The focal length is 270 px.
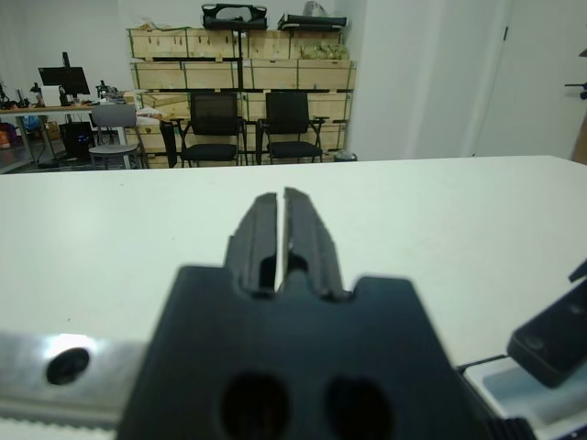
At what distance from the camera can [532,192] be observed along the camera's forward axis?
46.7cm

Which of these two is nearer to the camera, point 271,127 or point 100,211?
point 100,211

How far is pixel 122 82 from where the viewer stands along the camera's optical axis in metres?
3.038

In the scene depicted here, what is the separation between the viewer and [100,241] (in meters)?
0.330

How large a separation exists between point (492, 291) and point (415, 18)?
266.0 cm

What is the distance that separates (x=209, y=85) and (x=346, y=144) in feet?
4.398

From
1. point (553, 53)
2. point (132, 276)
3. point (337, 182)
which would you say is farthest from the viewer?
point (553, 53)

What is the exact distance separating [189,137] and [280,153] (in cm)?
88.5

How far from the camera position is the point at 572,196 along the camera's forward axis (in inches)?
17.91

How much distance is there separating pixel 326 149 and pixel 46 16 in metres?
3.258

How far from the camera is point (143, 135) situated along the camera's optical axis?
8.130ft

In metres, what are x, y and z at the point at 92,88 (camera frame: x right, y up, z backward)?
(-2.138, 1.521, -3.050)

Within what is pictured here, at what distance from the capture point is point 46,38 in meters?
2.795

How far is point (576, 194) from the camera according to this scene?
0.463 meters

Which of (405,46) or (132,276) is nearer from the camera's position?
(132,276)

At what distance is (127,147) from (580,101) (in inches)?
129.07

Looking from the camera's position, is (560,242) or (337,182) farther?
(337,182)

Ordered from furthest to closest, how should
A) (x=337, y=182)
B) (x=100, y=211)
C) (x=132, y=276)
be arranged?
1. (x=337, y=182)
2. (x=100, y=211)
3. (x=132, y=276)

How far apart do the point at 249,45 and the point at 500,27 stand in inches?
79.51

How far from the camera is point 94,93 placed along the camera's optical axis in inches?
118.10

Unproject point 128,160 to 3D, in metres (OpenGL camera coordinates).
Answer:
(-1.383, 0.559, -2.474)

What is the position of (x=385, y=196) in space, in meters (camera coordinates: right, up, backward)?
(0.177, 0.042, -0.453)

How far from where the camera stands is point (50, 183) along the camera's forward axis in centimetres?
50.2
